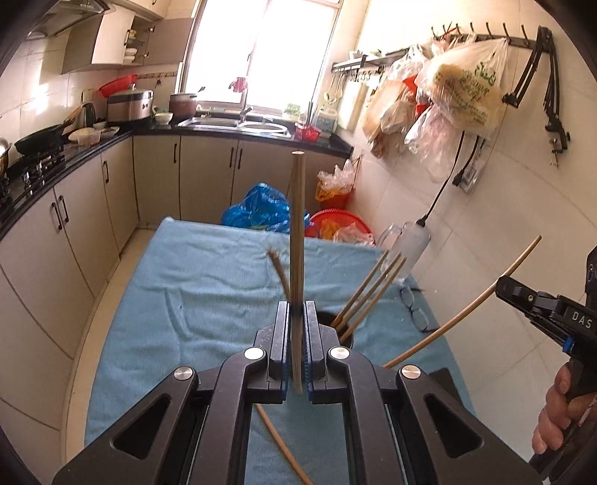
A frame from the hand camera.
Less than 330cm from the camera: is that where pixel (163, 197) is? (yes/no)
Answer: Yes
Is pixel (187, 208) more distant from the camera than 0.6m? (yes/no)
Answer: Yes
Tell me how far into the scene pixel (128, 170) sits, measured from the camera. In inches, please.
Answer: Approximately 44.3in
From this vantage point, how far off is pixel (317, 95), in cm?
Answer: Approximately 154.2cm
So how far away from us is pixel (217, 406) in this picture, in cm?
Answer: Approximately 5.3cm
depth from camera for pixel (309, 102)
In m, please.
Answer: Approximately 1.592m
